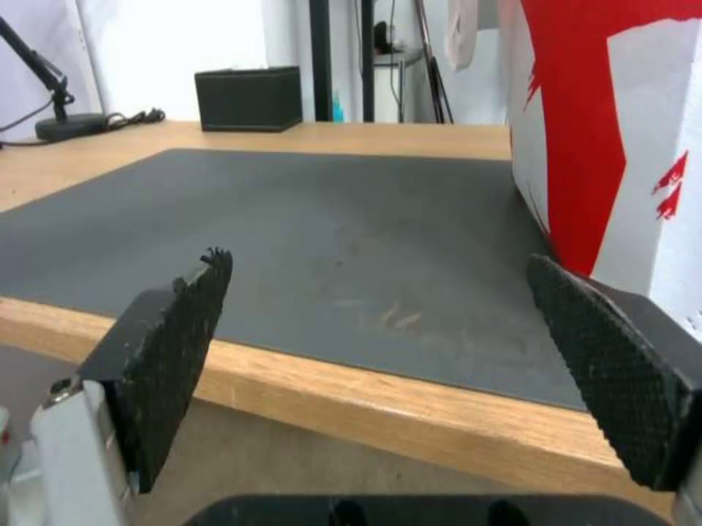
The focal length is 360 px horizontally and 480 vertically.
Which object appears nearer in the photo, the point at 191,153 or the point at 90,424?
the point at 90,424

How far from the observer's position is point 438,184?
0.455m

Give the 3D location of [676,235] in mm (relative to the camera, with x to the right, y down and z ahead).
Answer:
(162, -8, 175)

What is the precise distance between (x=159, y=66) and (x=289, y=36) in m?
0.356

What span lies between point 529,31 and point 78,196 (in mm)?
565

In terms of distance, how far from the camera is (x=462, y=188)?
44.2 centimetres

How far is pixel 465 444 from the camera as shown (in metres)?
0.201

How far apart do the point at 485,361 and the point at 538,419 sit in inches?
1.52

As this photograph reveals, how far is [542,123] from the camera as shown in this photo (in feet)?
0.801

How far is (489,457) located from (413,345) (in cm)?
6.7

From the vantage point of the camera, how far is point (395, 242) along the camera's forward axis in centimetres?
34.2

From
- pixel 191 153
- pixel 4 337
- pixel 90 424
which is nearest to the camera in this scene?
pixel 90 424

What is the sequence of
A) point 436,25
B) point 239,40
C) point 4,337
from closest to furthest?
point 4,337 < point 239,40 < point 436,25

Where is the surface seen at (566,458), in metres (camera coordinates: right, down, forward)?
(0.114, 0.080, 0.186)

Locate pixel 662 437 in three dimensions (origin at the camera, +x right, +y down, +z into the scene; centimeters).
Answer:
(6.5, 2.8, 7.3)

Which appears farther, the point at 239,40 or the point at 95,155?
the point at 239,40

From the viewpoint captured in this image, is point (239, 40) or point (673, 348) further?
point (239, 40)

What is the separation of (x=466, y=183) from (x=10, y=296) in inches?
18.85

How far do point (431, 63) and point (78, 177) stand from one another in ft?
8.042

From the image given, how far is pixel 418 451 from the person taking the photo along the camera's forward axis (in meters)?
0.213

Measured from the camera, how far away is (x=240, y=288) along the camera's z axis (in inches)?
11.61

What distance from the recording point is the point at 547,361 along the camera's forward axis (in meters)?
0.222

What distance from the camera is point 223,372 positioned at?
237 mm
